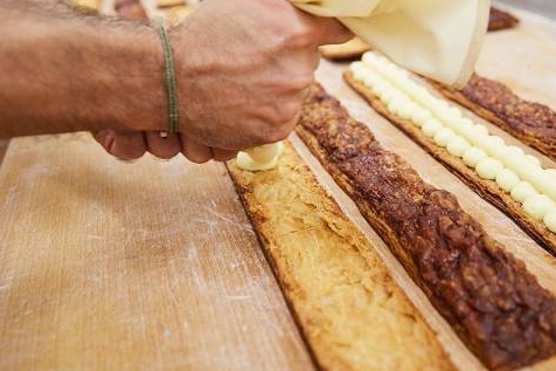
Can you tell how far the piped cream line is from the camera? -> about 48.3cm
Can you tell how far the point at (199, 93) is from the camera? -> about 39.4cm
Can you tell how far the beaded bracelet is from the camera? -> about 38.4cm
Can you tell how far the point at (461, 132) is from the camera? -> about 55.9cm
